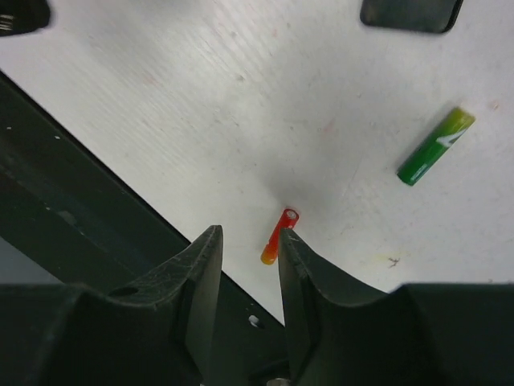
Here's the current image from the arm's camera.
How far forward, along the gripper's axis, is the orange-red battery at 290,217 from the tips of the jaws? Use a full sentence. The approach depth from the fingertips to the orange-red battery at 290,217 is about 35 mm.
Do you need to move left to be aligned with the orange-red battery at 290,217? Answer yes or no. No.
